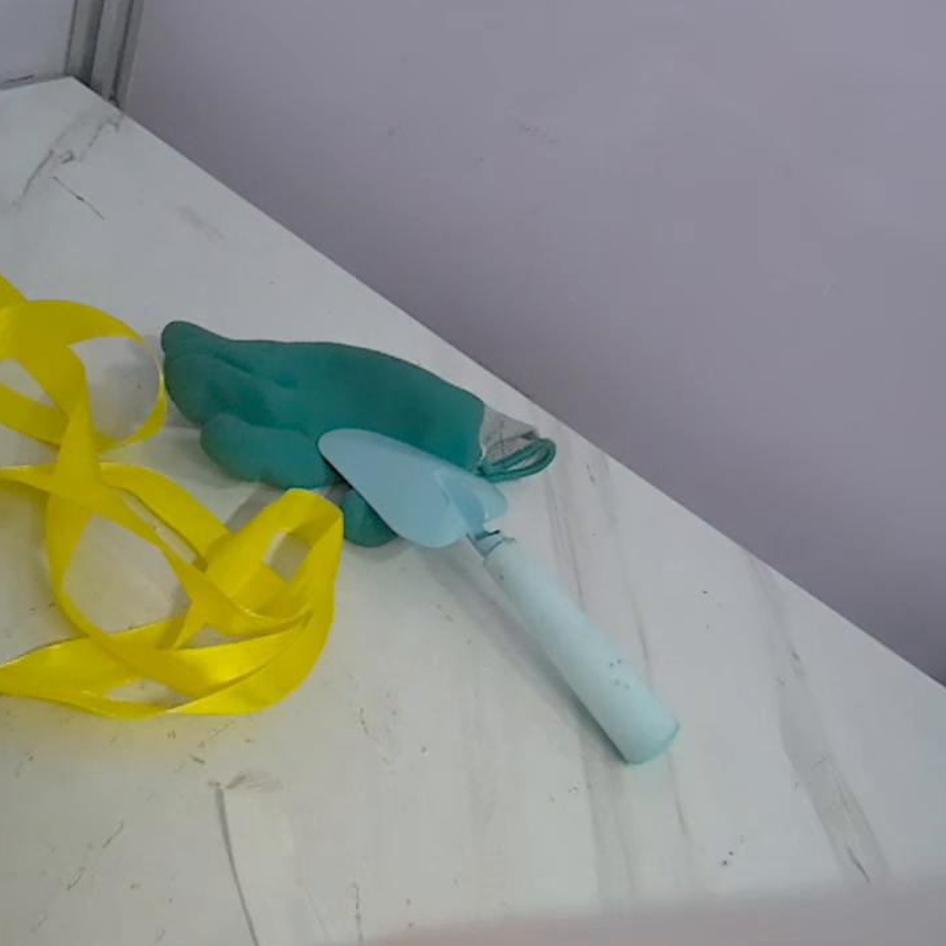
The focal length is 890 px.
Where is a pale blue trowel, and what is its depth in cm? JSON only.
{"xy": [434, 500], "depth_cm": 38.9}
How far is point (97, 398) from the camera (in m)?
0.39
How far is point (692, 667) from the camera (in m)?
0.43
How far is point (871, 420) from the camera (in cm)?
53.2
